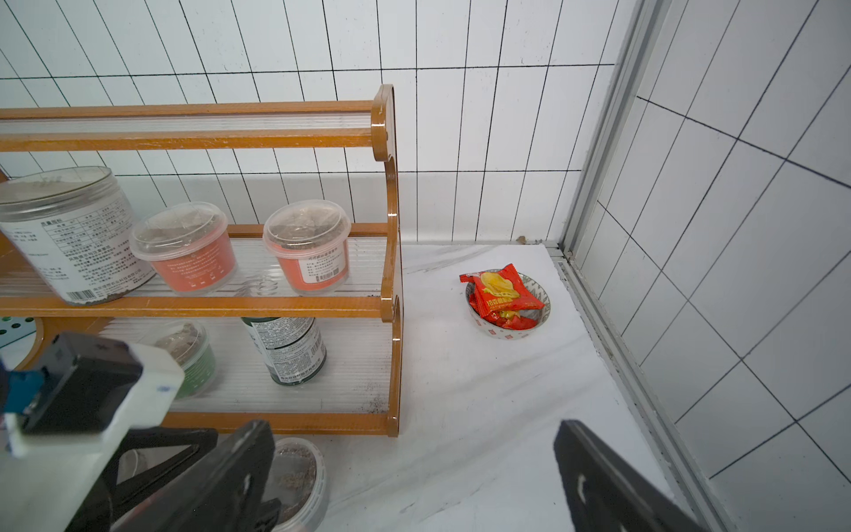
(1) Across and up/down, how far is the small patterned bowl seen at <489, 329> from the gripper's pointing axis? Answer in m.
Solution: Move 0.099m right and 0.166m down.
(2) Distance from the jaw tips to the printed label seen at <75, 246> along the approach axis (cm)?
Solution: Around 17.2cm to go.
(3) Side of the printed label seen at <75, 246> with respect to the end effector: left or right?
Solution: Going by the photo, left.
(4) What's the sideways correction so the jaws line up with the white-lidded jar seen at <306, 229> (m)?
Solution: 0.101m left, approximately.
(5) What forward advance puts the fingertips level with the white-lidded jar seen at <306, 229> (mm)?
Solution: About 194mm along the axis.
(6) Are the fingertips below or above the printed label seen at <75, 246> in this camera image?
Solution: In the camera image, the fingertips are below the printed label seen at <75, 246>.
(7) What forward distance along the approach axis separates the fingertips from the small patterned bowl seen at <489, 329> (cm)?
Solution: The small patterned bowl seen at <489, 329>: 26.6cm.
